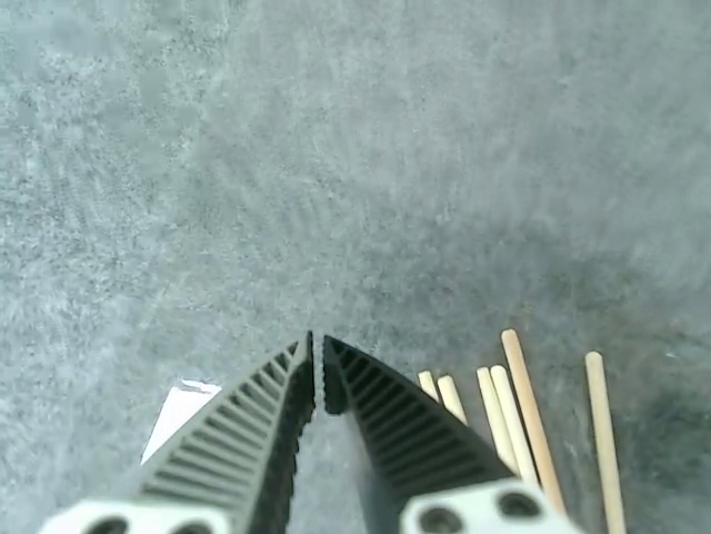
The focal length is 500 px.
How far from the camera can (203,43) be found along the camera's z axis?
0.199m

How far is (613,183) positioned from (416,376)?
105 millimetres

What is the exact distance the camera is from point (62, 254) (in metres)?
0.196

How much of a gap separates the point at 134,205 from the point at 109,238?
1.6cm

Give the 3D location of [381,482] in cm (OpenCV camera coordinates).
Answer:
(0.4, 3.5, 8.2)

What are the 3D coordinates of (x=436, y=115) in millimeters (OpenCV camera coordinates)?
(32, -59, 195)

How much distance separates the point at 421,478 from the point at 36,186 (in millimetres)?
191

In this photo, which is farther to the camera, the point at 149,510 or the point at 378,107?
the point at 378,107

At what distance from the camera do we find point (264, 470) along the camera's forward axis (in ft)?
0.275

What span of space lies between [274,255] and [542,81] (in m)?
0.123

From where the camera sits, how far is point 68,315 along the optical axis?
0.638 ft

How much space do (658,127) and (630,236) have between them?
43 millimetres

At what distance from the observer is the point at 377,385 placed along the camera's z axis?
0.110 metres

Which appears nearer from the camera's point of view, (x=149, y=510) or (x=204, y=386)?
(x=149, y=510)

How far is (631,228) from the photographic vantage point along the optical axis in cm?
18.9

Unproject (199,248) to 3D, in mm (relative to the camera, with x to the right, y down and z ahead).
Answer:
(-60, -8, 194)

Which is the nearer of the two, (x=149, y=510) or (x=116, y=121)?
(x=149, y=510)

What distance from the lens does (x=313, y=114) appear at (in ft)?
0.643

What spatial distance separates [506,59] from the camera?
0.195 meters

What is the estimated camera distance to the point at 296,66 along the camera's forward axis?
0.648 ft

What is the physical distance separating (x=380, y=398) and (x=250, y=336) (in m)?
0.097
